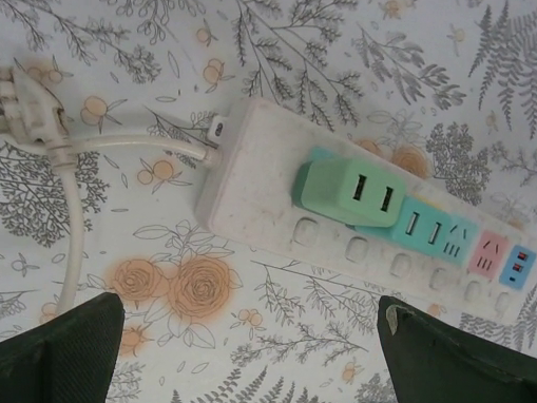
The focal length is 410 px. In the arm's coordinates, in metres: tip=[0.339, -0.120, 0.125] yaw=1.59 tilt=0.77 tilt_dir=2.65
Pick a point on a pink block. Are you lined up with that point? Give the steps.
Pink block: at (492, 249)
Spot straight below the gripper: (169, 246)
Error right in the picture ≈ 0.247 m
Error up in the picture ≈ -0.018 m
Picture right, in the arm's axes = (cos(yaw), sin(yaw)) = (cos(1.59), sin(1.59)) = (-0.019, 1.000)
Picture up, in the arm's axes = (-sin(yaw), cos(yaw)) = (-1.000, -0.019)
Move = error right · picture right + error up · picture up = 0.247 · (-0.019, 1.000) + (-0.018) · (-1.000, -0.019) = (0.013, 0.247) m
Goal = tip + move = (0.339, -0.120) + (0.013, 0.247) = (0.352, 0.127) m
Length of the move = √(0.013² + 0.247²) = 0.247 m
Lined up (within 0.02 m)? 0.247 ≥ 0.02, so no
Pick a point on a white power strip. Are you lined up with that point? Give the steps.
White power strip: at (266, 141)
Spot straight below the gripper: (169, 246)
Error right in the picture ≈ 0.046 m
Error up in the picture ≈ 0.060 m
Picture right, in the arm's axes = (cos(yaw), sin(yaw)) = (cos(1.59), sin(1.59)) = (-0.019, 1.000)
Picture up, in the arm's axes = (-sin(yaw), cos(yaw)) = (-1.000, -0.019)
Move = error right · picture right + error up · picture up = 0.046 · (-0.019, 1.000) + 0.060 · (-1.000, -0.019) = (-0.061, 0.045) m
Goal = tip + move = (0.339, -0.120) + (-0.061, 0.045) = (0.278, -0.075) m
Length of the move = √((-0.061)² + 0.045²) = 0.076 m
Lined up (within 0.02 m)? 0.076 ≥ 0.02, so no
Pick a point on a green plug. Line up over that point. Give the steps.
Green plug: at (350, 191)
Spot straight below the gripper: (169, 246)
Error right in the picture ≈ 0.069 m
Error up in the picture ≈ 0.036 m
Picture right, in the arm's axes = (cos(yaw), sin(yaw)) = (cos(1.59), sin(1.59)) = (-0.019, 1.000)
Picture up, in the arm's axes = (-sin(yaw), cos(yaw)) = (-1.000, -0.019)
Move = error right · picture right + error up · picture up = 0.069 · (-0.019, 1.000) + 0.036 · (-1.000, -0.019) = (-0.037, 0.068) m
Goal = tip + move = (0.339, -0.120) + (-0.037, 0.068) = (0.302, -0.052) m
Length of the move = √((-0.037)² + 0.068²) = 0.077 m
Lined up to begin with (within 0.02 m)? 0.077 ≥ 0.02, so no
